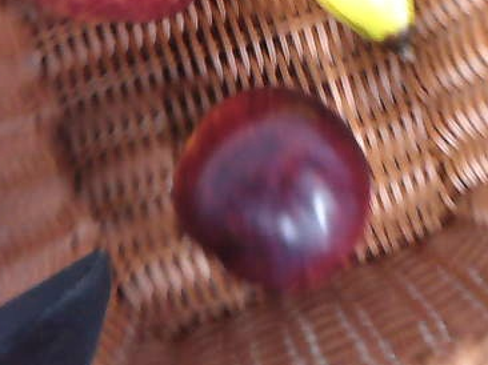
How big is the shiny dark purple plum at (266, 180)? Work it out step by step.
Physical span ≈ 5.7 cm
Endpoints: (191, 136), (359, 236)
Span in the image = √((359 - 191)² + (236 - 136)²) = 196 px
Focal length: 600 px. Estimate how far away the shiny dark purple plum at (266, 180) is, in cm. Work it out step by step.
Depth = focal length · physical span / span in the image = 600 · 5.7 / 196 = 17.4 cm
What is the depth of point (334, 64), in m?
0.232
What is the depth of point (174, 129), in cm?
22.1
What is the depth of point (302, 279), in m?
0.173
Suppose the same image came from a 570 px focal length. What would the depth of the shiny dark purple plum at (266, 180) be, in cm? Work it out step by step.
Depth = focal length · physical span / span in the image = 570 · 5.7 / 196 = 16.6 cm
